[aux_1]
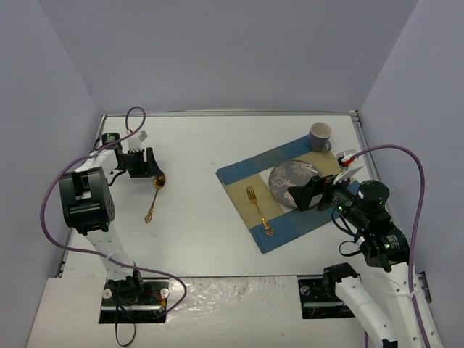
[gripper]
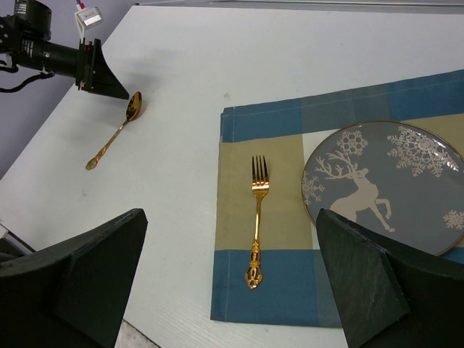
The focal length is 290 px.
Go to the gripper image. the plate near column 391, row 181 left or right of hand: Right
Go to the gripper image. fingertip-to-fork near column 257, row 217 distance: 29.8cm
